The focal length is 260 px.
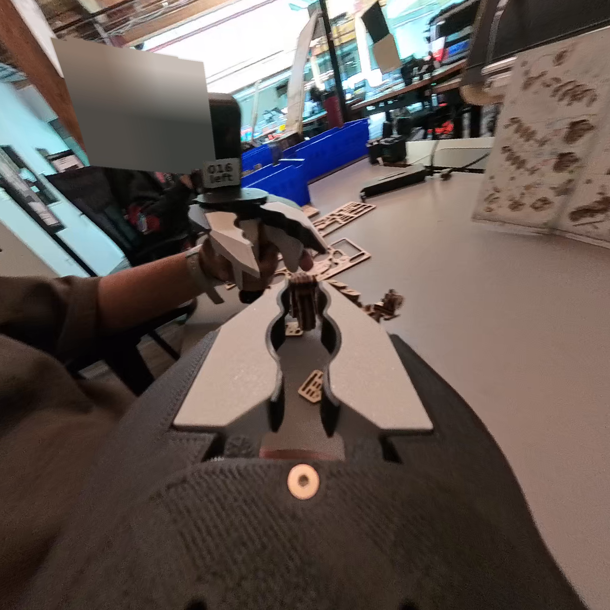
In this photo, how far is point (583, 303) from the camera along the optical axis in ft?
0.68

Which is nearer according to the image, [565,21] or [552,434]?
[552,434]

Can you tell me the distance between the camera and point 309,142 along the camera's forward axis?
1.02m

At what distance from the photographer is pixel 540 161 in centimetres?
26.5

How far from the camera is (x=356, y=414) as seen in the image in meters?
0.07

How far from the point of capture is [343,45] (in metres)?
4.31

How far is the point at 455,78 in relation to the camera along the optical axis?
5.965 ft

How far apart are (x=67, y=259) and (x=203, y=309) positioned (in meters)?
4.44

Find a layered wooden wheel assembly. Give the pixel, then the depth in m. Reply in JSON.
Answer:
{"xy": [301, 307], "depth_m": 0.154}

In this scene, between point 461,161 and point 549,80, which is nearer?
point 549,80

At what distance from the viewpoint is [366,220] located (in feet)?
1.57

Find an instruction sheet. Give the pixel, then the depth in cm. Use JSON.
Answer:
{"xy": [545, 148], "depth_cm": 25.9}

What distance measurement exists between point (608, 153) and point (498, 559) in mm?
346

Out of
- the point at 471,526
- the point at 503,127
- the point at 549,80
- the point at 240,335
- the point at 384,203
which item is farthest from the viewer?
the point at 384,203

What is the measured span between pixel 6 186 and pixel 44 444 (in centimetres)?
83.2

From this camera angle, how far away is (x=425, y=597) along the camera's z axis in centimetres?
3.8

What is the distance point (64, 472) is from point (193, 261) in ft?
0.82

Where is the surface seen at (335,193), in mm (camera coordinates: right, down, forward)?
(81, -300, 687)

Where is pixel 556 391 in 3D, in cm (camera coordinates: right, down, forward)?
(16.4, 5.6, 16.6)
